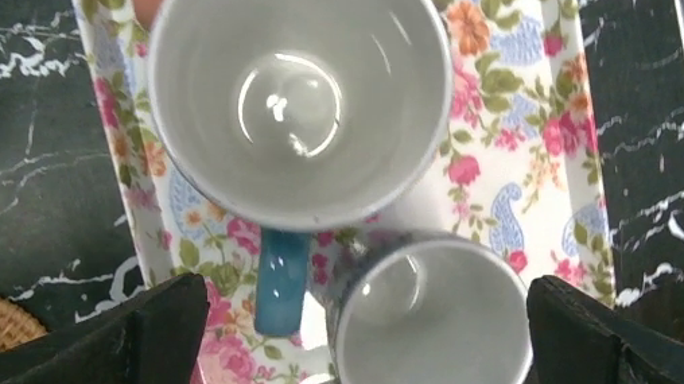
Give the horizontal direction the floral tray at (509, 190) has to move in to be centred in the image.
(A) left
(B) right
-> (A) left
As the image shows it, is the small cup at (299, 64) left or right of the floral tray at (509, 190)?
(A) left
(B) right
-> (A) left
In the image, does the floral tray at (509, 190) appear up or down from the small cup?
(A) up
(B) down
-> (B) down
